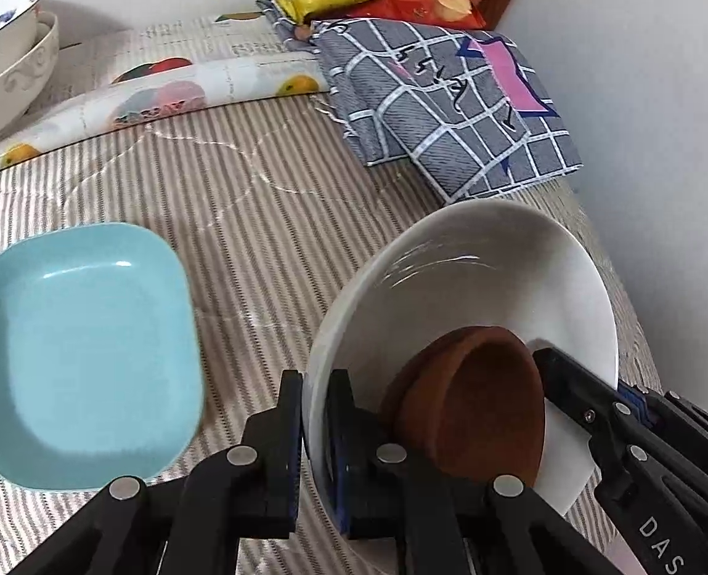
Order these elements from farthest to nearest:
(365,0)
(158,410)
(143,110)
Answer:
(365,0) > (143,110) > (158,410)

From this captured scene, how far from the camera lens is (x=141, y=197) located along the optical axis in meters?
0.23

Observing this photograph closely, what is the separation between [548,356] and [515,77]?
1.117ft

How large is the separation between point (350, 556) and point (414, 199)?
25.9cm

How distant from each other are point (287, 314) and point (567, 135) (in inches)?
14.39

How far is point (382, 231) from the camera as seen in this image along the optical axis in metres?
0.28

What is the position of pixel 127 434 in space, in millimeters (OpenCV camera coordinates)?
(-116, 78, 162)

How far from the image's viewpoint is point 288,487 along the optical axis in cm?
6.9

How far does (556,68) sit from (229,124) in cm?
48.0

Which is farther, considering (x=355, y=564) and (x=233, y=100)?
(x=233, y=100)

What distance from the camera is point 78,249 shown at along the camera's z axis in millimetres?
175

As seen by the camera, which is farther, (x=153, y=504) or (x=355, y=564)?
(x=355, y=564)

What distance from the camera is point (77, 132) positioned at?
0.22 metres

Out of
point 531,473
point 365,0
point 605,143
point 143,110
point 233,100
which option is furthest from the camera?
point 605,143

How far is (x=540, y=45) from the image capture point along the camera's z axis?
0.44 m

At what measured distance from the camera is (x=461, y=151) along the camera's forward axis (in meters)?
0.25

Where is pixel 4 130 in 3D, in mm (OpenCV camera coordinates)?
(-281, -131, 190)

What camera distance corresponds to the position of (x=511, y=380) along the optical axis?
4.82 inches

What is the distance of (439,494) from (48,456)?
0.20 meters

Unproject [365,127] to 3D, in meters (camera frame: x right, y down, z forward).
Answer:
(0.011, -0.126, 0.281)

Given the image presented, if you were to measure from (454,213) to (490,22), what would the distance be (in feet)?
1.98

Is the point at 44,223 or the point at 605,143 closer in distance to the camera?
the point at 44,223

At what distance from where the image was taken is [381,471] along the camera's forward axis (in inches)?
2.86
